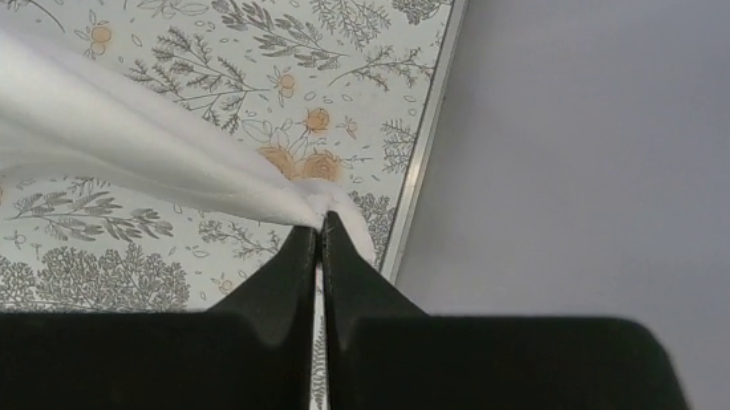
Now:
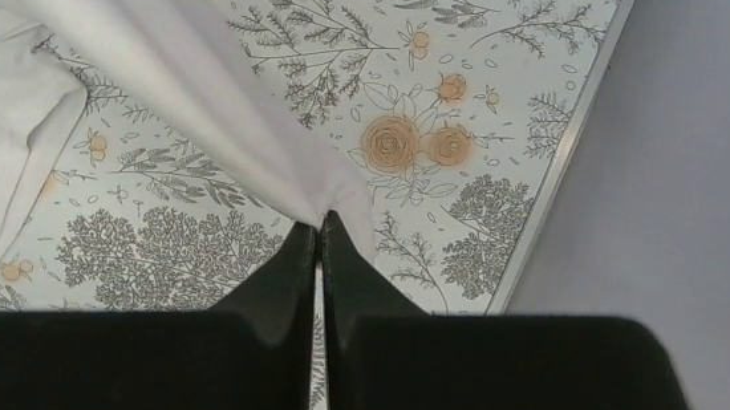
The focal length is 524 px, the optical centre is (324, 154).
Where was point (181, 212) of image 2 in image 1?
[80, 251]
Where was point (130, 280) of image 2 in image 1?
hidden
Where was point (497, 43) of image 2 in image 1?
[350, 81]
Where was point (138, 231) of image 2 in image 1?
[38, 273]
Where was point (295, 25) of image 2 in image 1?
[177, 75]
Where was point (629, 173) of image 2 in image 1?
[464, 177]
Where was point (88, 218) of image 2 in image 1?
out of view
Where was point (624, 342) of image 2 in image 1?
on the gripper
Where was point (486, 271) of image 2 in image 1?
hidden
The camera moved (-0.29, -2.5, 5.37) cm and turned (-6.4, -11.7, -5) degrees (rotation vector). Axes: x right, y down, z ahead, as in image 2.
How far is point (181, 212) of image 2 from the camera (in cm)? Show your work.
Match in image 1: (80, 251)
Lens distortion: small
Corrected for the turn = (80, 251) rotated by (6.4, 11.7, 5) degrees = (198, 171)
Shift in y = 171 - 212 = -41 px
Pixels from centre = 171 - 154 = 17 px
Depth = (focal length * move down - pixels from centre * move ahead) / shift = (524 * (-2.5) - 17 * 5.37) / (-41) = (-1310 - 91.29) / (-41) = -1401.29 / (-41) = 34.2 cm
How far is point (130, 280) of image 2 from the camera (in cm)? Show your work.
Match in image 1: hidden, so can't triangulate
Estimated depth ≈ 35.2 cm
